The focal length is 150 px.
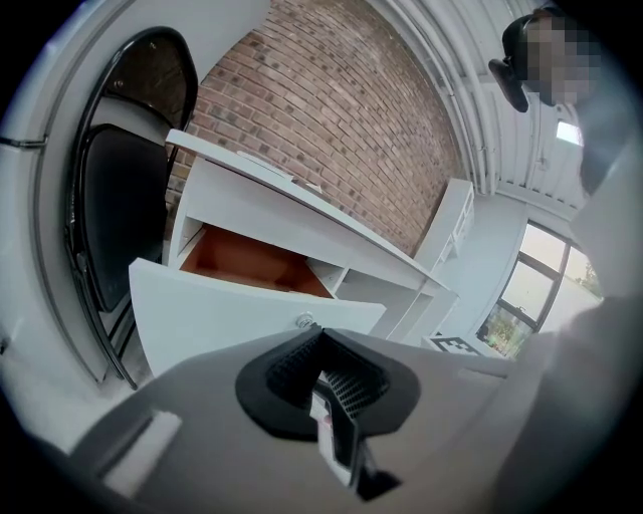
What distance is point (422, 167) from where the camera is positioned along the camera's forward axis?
1168 millimetres

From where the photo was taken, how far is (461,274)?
191.3 cm

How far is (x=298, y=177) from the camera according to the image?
2.407ft

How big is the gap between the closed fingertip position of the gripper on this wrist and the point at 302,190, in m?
0.144

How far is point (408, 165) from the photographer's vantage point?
42.17 inches

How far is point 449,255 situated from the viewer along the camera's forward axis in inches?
82.36

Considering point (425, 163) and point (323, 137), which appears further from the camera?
point (425, 163)

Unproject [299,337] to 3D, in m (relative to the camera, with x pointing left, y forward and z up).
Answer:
(0.015, 0.090, -0.053)

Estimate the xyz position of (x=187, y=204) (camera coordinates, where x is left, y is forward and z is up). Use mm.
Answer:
(181, 158, 69)

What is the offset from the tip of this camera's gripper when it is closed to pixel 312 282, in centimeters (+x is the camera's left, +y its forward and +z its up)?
(3.4, 27.7, -1.7)

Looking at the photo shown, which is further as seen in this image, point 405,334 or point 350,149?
point 405,334

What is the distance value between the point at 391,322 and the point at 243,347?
833mm

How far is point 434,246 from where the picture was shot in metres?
1.461

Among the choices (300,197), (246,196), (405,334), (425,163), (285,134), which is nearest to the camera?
(300,197)

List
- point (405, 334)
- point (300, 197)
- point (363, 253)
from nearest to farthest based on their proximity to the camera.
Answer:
point (300, 197), point (363, 253), point (405, 334)

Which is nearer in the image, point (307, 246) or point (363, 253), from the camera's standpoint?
point (307, 246)

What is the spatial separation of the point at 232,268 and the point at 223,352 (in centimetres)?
36.9

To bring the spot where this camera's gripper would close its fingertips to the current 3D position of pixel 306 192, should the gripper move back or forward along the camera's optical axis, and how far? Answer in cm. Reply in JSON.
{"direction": "forward", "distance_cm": 5.9}

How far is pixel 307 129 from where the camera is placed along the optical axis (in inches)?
25.18

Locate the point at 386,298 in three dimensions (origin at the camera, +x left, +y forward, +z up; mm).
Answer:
(-346, 780, -237)

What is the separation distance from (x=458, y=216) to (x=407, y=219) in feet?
2.157

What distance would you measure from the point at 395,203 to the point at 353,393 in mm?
1356

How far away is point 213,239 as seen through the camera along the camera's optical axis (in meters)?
0.321

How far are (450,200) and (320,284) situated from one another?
193.8cm

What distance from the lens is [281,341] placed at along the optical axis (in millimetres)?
82

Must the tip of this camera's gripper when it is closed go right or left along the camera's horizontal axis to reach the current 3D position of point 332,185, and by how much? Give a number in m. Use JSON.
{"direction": "right", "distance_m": 0.045}

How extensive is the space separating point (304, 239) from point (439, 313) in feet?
5.434
